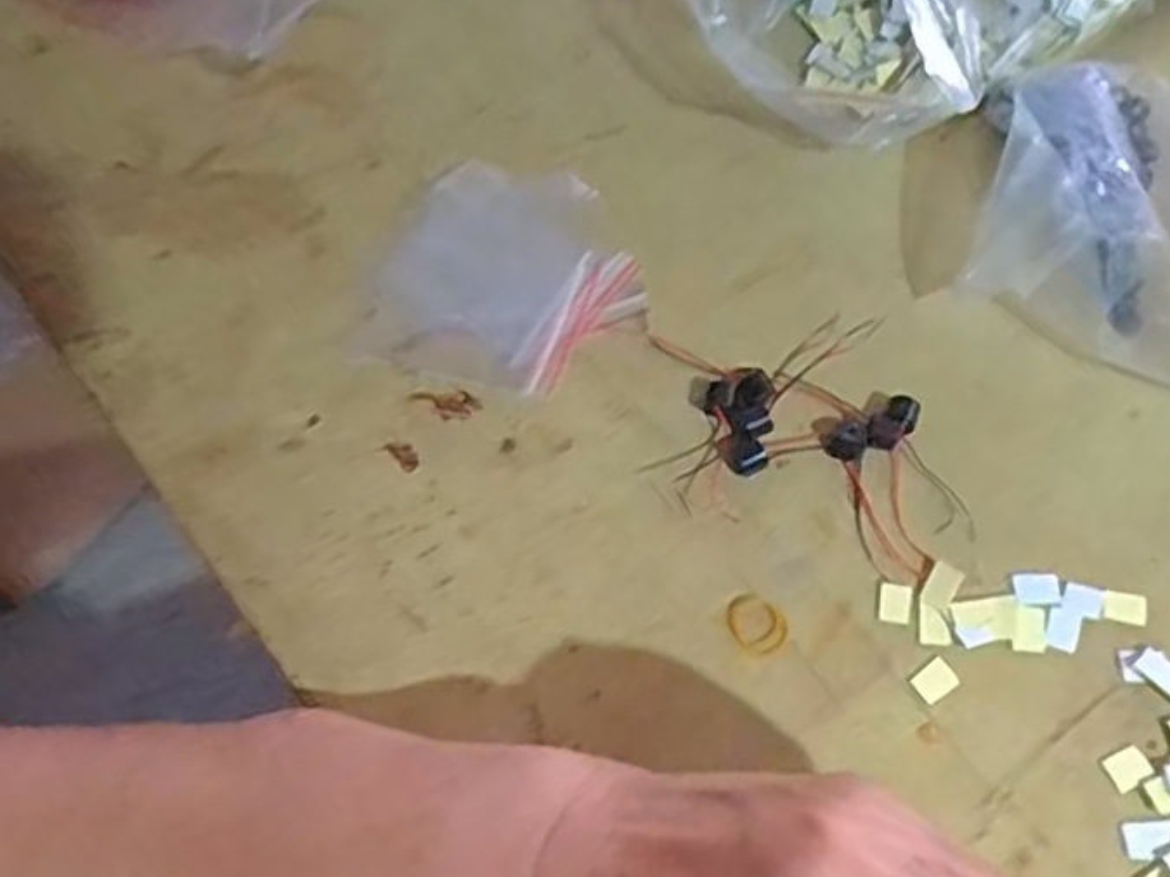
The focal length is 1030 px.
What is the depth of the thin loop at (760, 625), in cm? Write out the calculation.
Opposite edges: (756, 595), (756, 657)
True size ≈ 2.0 cm
Size in the image = 657 − 595 = 62 px
Depth = focal length × true size ÷ size in the image = 1030 × 2.0 ÷ 62 = 33.2 cm
